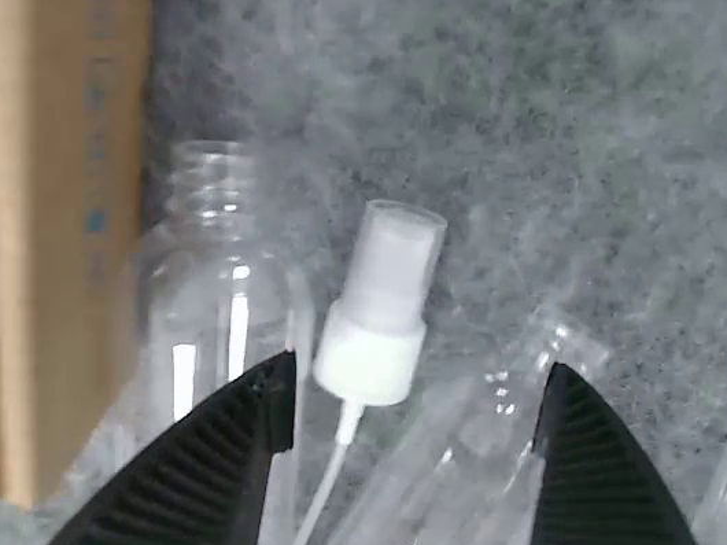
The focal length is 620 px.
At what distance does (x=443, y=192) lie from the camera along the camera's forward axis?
0.475 feet

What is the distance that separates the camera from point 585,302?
0.154 m

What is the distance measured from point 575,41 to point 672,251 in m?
0.055

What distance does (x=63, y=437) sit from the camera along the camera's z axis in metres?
0.126

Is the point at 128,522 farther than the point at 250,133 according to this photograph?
No

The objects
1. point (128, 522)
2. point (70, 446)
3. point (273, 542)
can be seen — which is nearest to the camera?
point (128, 522)

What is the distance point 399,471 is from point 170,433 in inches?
3.40

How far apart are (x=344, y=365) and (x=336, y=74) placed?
67 mm

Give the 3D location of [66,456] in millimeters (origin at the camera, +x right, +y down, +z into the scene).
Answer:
(-62, 38, 129)

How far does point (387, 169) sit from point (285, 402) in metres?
0.057

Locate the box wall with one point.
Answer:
[24, 192]

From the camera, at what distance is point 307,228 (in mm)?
148

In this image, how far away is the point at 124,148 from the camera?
0.433 feet

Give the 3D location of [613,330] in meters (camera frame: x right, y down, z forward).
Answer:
(0.063, 0.015, 0.157)

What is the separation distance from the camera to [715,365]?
16.1 centimetres

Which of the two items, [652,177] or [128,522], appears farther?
[652,177]

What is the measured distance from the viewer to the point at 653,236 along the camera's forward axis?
0.486 ft

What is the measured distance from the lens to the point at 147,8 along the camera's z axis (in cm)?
13.0
